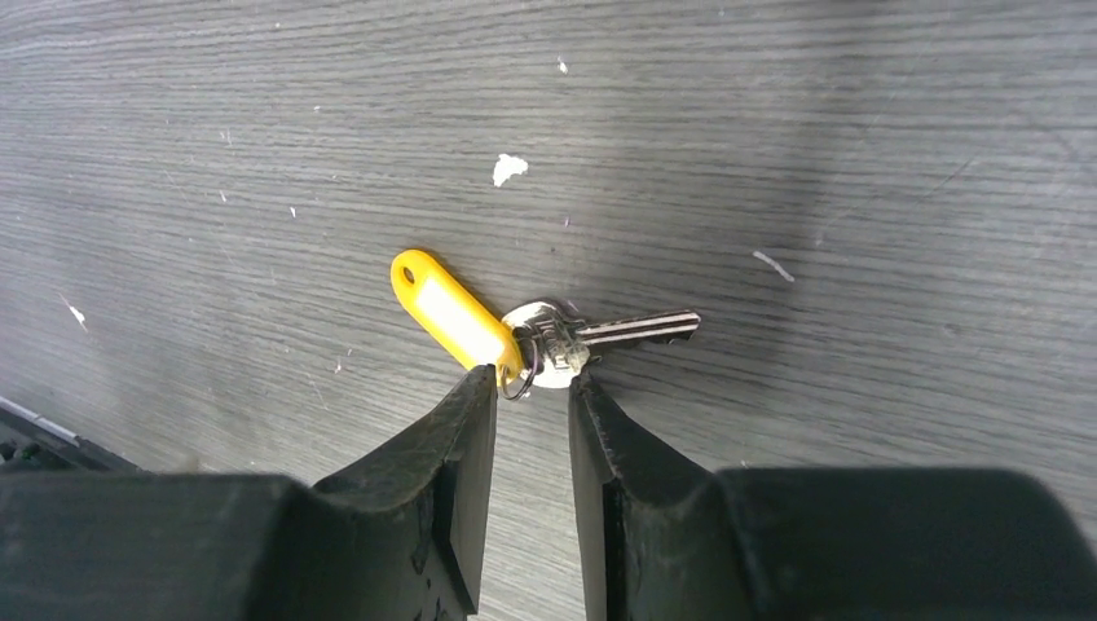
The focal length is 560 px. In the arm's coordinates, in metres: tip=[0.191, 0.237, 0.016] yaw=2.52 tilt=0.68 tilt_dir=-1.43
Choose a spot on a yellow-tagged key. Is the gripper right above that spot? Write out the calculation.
Yellow-tagged key: at (444, 307)
Spot straight below the gripper: (531, 384)
Gap right in the picture ≈ -0.026 m
Gap up in the picture ≈ 0.018 m
Picture right, in the arm's axes = (cos(yaw), sin(yaw)) = (cos(2.52), sin(2.52)) = (-0.813, 0.582)
Picture up, in the arm's axes = (-sin(yaw), cos(yaw)) = (-0.582, -0.813)
Move = gap right × picture right + gap up × picture up = -0.026 × (-0.813, 0.582) + 0.018 × (-0.582, -0.813) = (0.011, -0.030) m
New position = tip + move = (0.191, 0.237) + (0.011, -0.030) = (0.202, 0.207) m
Distance to move = √(0.011² + (-0.030)²) = 0.032 m
Lined up (within 0.02 m)? 0.032 ≥ 0.02, so no
